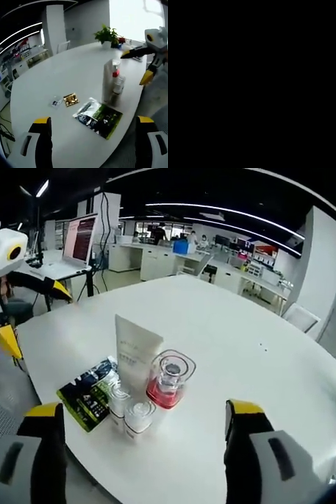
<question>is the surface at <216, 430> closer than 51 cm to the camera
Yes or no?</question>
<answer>Yes.</answer>
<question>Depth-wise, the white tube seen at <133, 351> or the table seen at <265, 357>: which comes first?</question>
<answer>The white tube.</answer>
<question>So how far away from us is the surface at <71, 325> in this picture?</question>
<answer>41.9 cm.</answer>
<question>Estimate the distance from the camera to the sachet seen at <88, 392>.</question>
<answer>25.7 cm.</answer>
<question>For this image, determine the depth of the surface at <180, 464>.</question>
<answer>18.6 cm.</answer>
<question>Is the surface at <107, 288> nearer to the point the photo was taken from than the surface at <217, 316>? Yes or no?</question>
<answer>No.</answer>
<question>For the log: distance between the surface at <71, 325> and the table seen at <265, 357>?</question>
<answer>64.9 cm.</answer>
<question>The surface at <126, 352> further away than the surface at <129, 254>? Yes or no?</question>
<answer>No.</answer>
